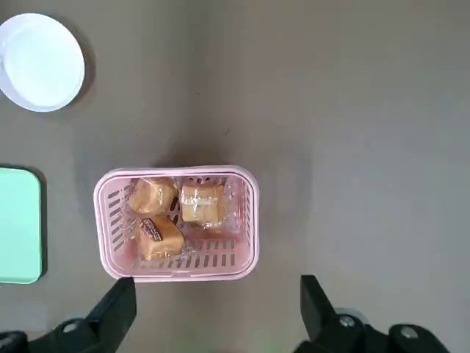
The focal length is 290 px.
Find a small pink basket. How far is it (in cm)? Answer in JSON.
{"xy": [225, 257], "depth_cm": 56.4}
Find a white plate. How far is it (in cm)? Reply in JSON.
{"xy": [41, 56], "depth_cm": 56.6}
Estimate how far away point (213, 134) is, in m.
0.601
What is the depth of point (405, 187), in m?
0.622
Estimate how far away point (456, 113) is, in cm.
59.2
